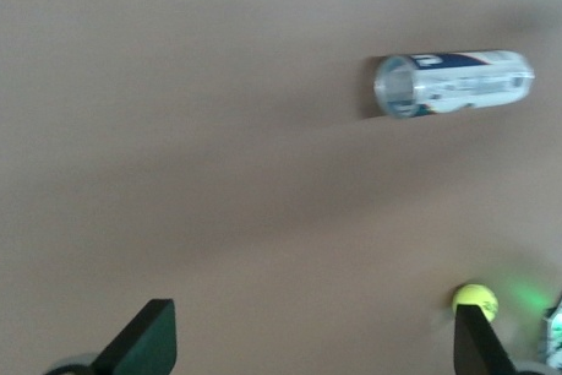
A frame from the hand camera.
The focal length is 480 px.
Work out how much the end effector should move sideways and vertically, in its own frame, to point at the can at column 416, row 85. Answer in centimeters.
right: 9.1, up: 10.4
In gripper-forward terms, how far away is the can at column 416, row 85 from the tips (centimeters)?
38.9
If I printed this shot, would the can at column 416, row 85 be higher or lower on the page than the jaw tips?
higher
